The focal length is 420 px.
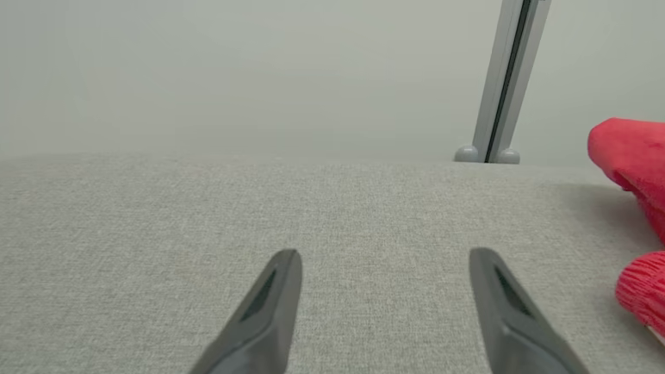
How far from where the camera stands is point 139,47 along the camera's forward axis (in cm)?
67.3

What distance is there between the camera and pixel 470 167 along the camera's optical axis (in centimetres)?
38.3

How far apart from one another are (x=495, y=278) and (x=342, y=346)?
0.398 ft

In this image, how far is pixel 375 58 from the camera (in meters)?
0.651

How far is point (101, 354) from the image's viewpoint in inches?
7.68

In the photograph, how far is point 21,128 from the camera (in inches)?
29.68

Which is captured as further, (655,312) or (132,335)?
(132,335)

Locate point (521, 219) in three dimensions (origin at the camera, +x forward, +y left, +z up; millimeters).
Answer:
(284, -133, -22)

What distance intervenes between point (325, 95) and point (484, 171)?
0.370m

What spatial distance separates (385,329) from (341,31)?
20.71 inches

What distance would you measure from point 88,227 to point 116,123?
503mm

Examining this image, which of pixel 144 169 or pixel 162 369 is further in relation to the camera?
pixel 144 169

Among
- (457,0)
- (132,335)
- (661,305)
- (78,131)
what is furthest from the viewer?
(78,131)

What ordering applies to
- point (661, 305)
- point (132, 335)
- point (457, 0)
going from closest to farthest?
point (661, 305), point (132, 335), point (457, 0)

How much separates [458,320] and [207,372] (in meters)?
0.160

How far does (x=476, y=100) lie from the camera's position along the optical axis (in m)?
0.671

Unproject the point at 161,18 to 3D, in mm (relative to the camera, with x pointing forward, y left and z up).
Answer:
(649, 233, 232)

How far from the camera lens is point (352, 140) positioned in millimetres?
722

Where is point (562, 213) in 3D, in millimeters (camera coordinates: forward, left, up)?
(291, -169, -18)

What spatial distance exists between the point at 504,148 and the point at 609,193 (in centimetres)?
39.8

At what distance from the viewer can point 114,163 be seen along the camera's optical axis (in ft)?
1.281

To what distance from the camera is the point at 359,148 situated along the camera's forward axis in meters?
0.725

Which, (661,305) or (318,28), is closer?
(661,305)
